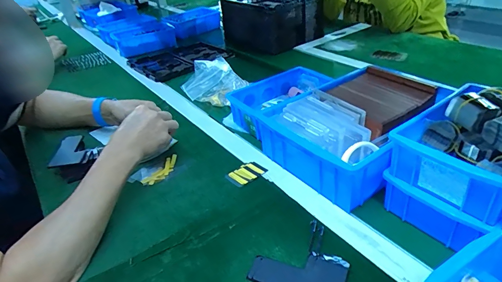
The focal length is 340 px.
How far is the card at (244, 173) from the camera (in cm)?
54.1
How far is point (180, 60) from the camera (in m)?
1.01
